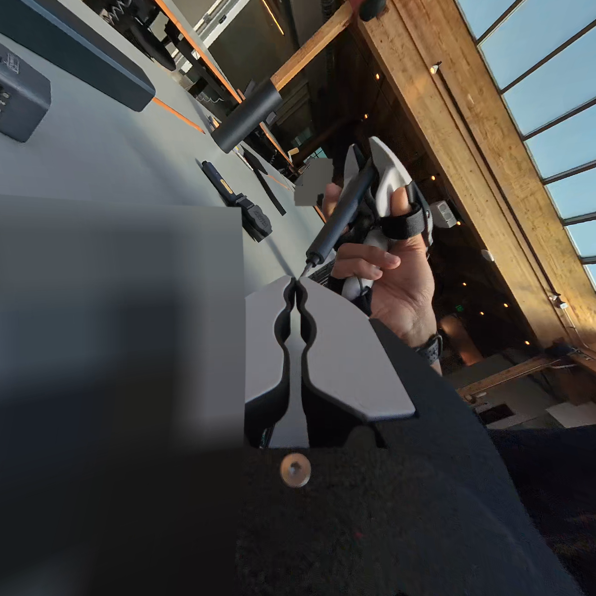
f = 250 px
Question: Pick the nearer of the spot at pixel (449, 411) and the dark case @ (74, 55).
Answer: the spot at pixel (449, 411)

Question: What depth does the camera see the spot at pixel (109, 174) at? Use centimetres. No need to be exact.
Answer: about 24 centimetres

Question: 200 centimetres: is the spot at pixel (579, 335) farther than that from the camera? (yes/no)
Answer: yes

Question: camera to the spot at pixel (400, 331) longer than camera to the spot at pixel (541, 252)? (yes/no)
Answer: no

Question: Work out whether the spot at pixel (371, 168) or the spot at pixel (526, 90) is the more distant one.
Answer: the spot at pixel (526, 90)

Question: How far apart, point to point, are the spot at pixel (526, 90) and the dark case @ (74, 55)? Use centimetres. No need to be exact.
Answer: about 578 centimetres

